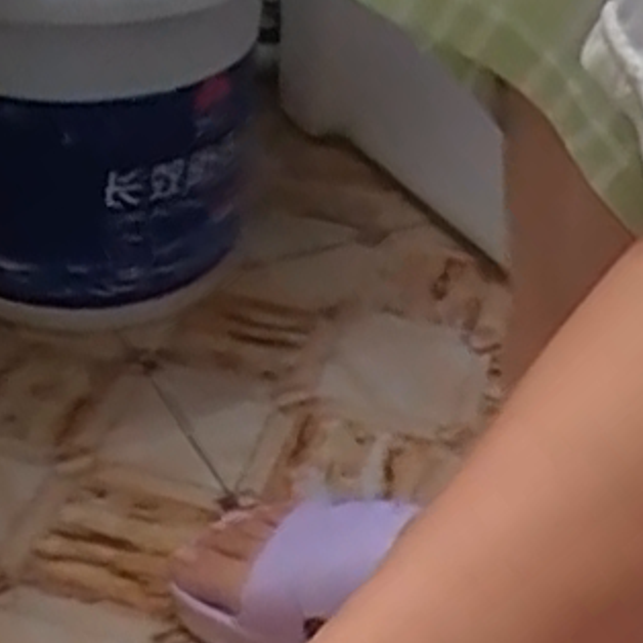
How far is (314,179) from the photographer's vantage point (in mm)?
990

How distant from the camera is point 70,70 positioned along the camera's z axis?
2.175 ft

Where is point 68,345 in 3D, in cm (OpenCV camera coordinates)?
(-16.9, 1.6, 78.5)

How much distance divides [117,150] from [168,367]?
15.2 cm

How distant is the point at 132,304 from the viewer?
79.0 cm

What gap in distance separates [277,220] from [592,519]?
0.64 metres

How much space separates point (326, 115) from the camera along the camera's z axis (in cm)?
104.3

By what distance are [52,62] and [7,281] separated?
0.17 metres

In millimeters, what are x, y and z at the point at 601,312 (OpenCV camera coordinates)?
(82, -2, 358)

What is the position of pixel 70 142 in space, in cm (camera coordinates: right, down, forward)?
(-14.7, -10.4, 69.4)

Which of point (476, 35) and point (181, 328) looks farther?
point (181, 328)

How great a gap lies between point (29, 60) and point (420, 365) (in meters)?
0.32

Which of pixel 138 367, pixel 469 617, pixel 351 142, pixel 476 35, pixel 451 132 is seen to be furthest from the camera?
pixel 351 142

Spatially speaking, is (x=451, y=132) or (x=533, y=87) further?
(x=451, y=132)

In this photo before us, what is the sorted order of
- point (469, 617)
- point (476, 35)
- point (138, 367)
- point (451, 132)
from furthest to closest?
point (451, 132) > point (138, 367) > point (476, 35) > point (469, 617)

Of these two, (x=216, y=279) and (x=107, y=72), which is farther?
(x=216, y=279)

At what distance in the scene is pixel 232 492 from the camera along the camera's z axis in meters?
0.69

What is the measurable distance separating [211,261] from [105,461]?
0.18 metres

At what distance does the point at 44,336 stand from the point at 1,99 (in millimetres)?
172

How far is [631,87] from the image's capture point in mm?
355

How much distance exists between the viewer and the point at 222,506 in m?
0.68

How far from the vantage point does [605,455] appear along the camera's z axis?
0.32 m

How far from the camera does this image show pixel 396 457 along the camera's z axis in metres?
0.73
